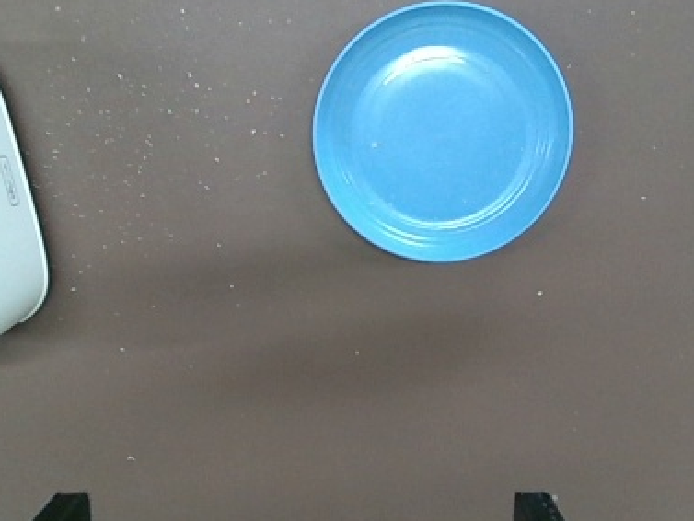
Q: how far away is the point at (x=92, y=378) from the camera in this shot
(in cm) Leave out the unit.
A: 60.8
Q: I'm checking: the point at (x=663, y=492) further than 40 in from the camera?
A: No.
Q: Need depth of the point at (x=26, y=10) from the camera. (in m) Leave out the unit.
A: 0.535
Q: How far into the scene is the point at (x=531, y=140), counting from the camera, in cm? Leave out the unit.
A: 55.1
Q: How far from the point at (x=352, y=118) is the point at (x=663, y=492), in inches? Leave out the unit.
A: 17.0
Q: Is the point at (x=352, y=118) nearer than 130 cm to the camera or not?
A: Yes.
